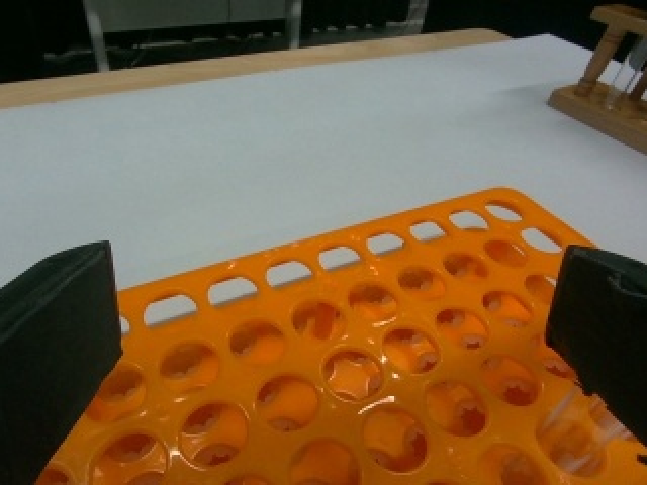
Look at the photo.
Of point (160, 25) and point (498, 148), the more distant from the viewpoint is point (160, 25).
Between point (243, 356) and point (563, 227), the greater distance from the camera belongs to point (563, 227).
In this photo, of point (185, 65) and point (474, 322), the one closer to the camera is point (474, 322).
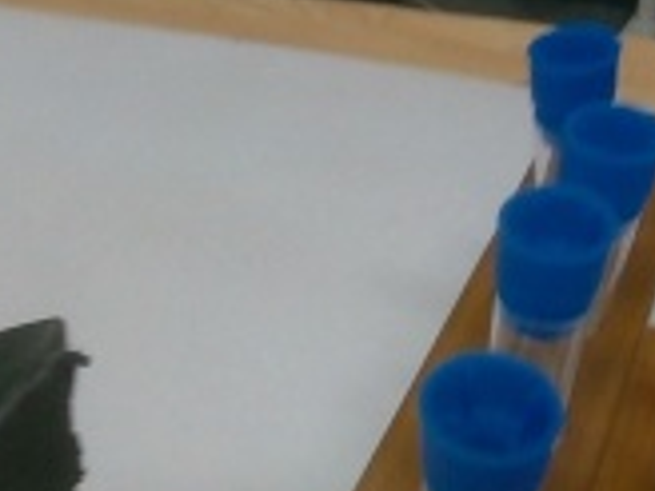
Of point (41, 397) and point (17, 177), the more distant from the viewpoint is point (17, 177).
Between point (117, 429) and point (405, 181), the greater distance from the camera belongs to point (405, 181).
In this photo, of point (573, 209) and point (649, 81), the one closer to the camera is point (573, 209).
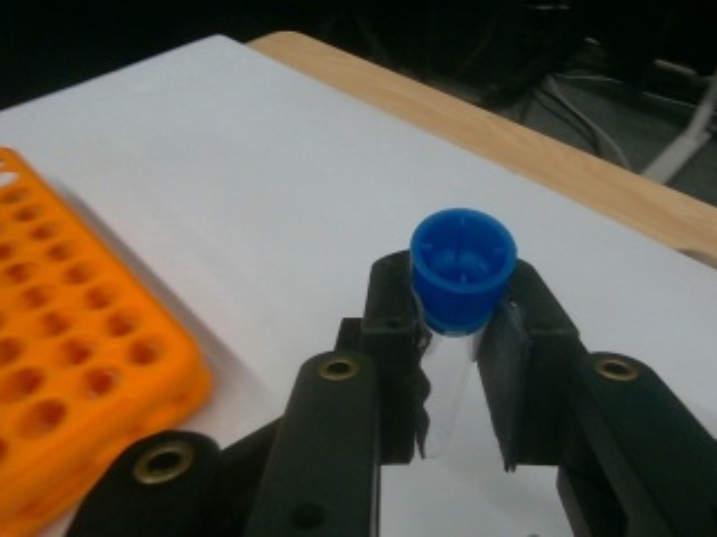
Of point (303, 39) and point (503, 258), the more distant from the viewpoint is point (303, 39).
Between point (377, 233) and point (480, 421), the greater distance from the camera belongs to point (377, 233).
In this photo, of point (128, 334) and point (88, 115), the one closer to the camera is point (128, 334).
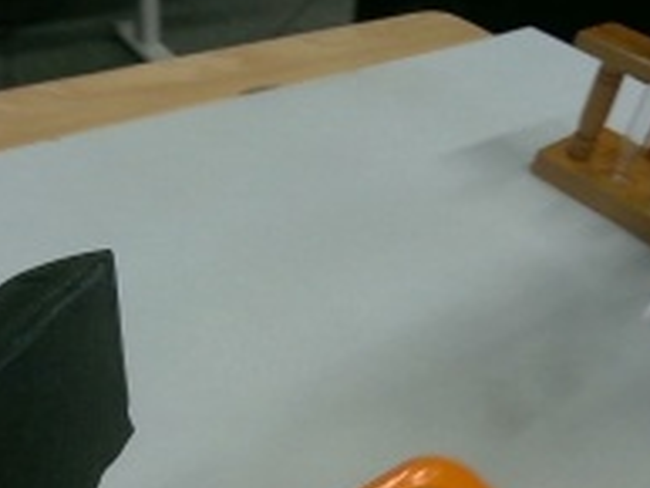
Of point (227, 338) and point (628, 301), the more distant from the viewpoint is point (628, 301).
Between point (109, 338) and point (234, 324), the greater distance from the camera belongs to point (234, 324).
In this photo, of point (129, 328) and point (328, 233), the one closer to the camera is point (129, 328).
